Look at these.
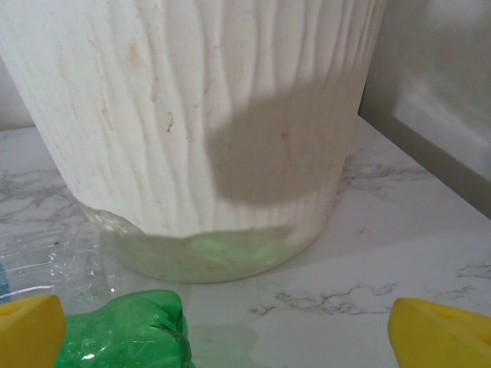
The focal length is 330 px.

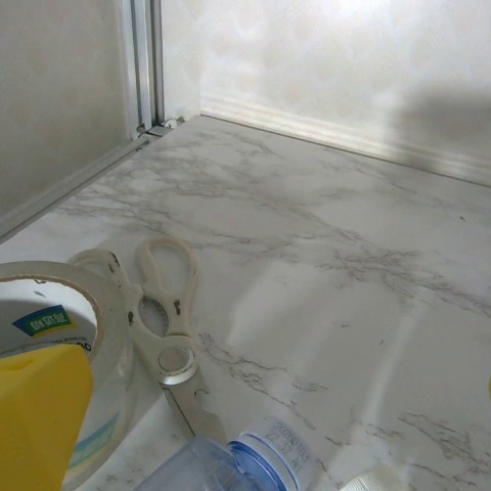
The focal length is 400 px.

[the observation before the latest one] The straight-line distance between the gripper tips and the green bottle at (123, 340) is 6 cm.
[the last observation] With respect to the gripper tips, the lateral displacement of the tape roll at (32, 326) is 13 cm to the left.
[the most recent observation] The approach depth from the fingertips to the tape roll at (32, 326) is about 9 cm.
